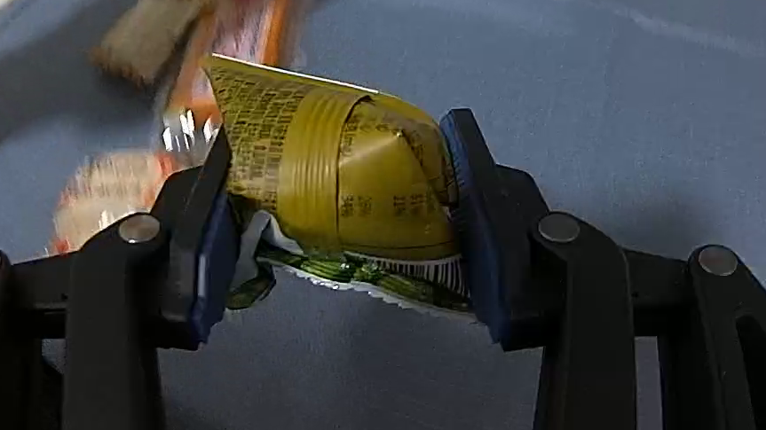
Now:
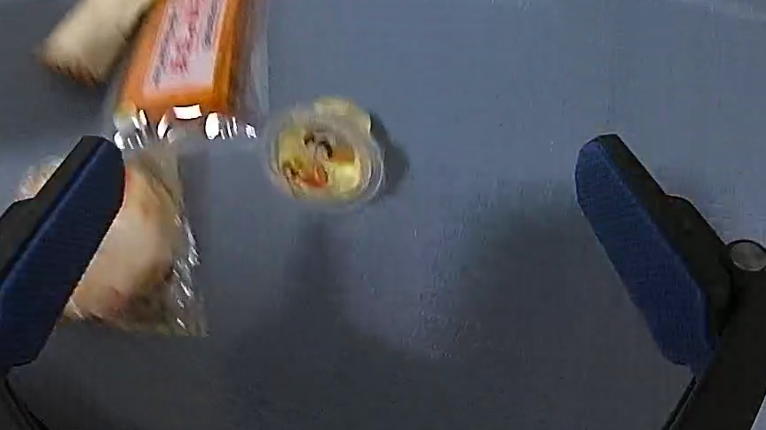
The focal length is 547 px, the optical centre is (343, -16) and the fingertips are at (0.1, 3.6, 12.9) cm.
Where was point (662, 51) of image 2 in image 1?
[669, 84]
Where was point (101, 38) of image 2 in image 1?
[151, 44]
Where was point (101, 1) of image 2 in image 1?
[151, 8]
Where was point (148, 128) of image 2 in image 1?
[195, 130]
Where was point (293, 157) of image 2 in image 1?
[329, 164]
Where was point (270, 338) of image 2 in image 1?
[303, 324]
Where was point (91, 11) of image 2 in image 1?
[142, 18]
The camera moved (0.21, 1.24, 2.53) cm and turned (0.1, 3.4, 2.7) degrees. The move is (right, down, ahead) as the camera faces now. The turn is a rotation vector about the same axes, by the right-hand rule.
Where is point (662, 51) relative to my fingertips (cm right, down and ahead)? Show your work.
Same point in image 1: (669, 84)
Lens distortion: too large to triangulate
Depth ~ 23.5 cm
Right of the camera ~ 15.7 cm
Down from the camera ~ 3.3 cm
From the fingertips = (right, down, depth) - fingertips = (15.7, 3.3, 23.5) - (0.1, 3.6, 12.9) = (15.6, -0.3, 10.6) cm
Is that point where the fingertips would close? no
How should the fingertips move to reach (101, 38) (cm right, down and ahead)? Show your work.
Same point in image 1: (151, 44)
Lens distortion: large, but it has little effect on this depth
With the camera's turn undone = (151, 44) rotated by (-0.1, -3.4, -2.7) degrees = (117, 56)
Disparity in y = 56 - 38 = 18 px
Pixels from centre = 56 - (-16) = 72 px
Depth = (focal length * move down - pixels from centre * move ahead) / disparity = (547 * 1.24 - 72 * 2.53) / 18 = (678.28 - 182.16) / 18 = 496.12 / 18 = 27.6 cm
Right of the camera ~ -13.1 cm
Down from the camera ~ 2.9 cm
From the fingertips = (right, down, depth) - fingertips = (-13.1, 2.9, 27.6) - (0.1, 3.6, 12.9) = (-13.2, -0.7, 14.7) cm
Is that point where the fingertips would close? no
